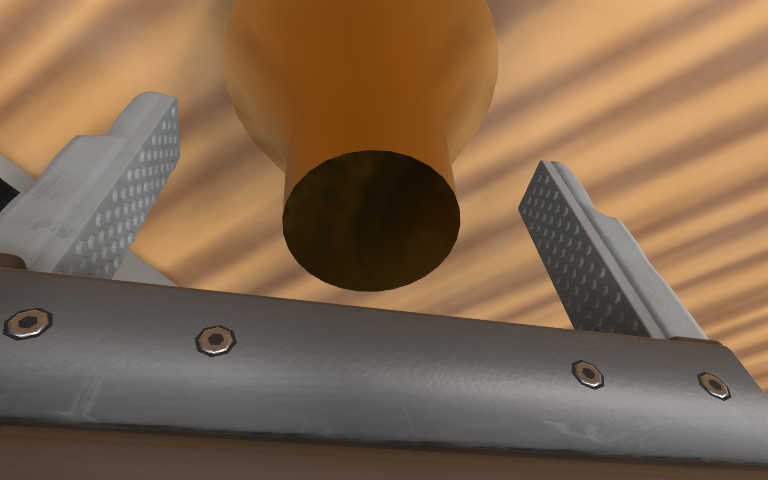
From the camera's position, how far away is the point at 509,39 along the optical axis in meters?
0.182

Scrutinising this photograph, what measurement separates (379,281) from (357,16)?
0.210ft

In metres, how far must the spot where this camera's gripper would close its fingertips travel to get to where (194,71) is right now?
0.084

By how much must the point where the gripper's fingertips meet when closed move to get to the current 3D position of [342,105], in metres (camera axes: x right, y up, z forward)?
(-0.003, 0.002, -0.051)

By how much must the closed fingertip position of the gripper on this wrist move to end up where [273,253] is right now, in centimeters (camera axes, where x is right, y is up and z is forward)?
(-5.0, -3.3, 9.3)

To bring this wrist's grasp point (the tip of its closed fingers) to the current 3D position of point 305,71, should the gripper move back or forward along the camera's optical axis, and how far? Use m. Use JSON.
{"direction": "back", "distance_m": 0.037}

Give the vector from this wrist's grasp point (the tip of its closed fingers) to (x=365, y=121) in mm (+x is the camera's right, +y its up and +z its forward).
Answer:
(2, -3, -57)

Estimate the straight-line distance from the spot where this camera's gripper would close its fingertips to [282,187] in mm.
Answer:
79

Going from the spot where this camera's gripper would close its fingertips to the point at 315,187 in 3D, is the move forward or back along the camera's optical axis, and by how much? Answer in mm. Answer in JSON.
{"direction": "back", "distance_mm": 60}

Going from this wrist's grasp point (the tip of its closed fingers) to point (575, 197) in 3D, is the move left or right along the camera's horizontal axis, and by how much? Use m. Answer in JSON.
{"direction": "right", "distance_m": 0.061}

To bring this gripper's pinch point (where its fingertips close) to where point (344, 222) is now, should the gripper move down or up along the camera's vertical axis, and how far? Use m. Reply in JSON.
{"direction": "down", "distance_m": 0.022}

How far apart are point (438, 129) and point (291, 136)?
0.034 metres

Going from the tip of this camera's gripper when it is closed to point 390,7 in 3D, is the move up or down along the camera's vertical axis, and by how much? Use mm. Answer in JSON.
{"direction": "up", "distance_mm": 32}

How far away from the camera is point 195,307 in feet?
0.203

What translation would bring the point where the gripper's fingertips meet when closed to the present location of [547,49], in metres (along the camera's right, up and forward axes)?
(0.069, 0.048, 0.035)

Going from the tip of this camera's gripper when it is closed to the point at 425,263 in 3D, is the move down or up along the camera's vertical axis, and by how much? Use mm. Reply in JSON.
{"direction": "down", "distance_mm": 31}

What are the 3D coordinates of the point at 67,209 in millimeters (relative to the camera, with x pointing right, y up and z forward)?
(-59, 6, 89)

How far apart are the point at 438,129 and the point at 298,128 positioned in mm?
31

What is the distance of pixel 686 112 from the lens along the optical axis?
0.675 ft

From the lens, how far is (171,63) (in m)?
0.181
